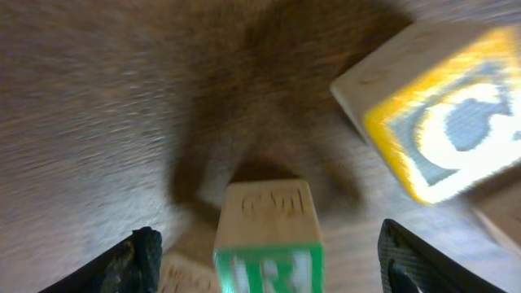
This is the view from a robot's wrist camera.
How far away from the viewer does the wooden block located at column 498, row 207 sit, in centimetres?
9.3 cm.
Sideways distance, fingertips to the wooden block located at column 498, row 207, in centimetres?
Right 8.6 cm.
